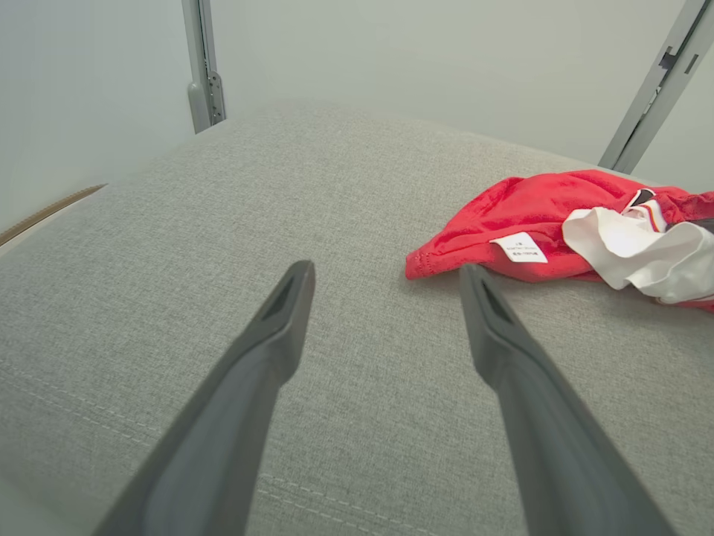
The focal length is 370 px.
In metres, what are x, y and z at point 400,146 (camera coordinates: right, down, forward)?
(0.049, -0.138, 0.402)

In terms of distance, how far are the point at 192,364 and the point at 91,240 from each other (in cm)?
13.6

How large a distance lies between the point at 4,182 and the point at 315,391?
60.1cm

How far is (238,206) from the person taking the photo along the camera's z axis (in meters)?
0.296

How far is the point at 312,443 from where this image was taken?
18.9cm

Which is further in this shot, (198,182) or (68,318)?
(198,182)

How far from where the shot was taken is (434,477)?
18.2 cm

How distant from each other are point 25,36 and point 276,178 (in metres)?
0.471

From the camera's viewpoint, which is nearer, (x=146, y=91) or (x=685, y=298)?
(x=685, y=298)

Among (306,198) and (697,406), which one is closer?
(697,406)

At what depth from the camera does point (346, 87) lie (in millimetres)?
848

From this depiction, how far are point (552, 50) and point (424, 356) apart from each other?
74.8cm

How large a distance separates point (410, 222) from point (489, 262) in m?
0.085

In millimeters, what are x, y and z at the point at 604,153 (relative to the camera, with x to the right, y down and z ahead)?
(546, -252, 755)

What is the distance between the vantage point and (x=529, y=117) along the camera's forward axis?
76.0 cm

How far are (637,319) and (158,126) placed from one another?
0.873m

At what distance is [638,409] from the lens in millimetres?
203

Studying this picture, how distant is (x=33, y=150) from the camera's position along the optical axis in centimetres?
53.6

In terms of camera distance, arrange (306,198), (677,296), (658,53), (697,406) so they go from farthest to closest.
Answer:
(658,53) → (306,198) → (677,296) → (697,406)

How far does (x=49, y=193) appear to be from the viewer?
0.581 metres

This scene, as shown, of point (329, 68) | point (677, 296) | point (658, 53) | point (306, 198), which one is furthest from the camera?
point (329, 68)

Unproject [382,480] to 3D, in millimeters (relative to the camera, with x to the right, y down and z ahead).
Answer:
(13, 105, 181)

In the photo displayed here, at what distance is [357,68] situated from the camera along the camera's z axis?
0.812 meters
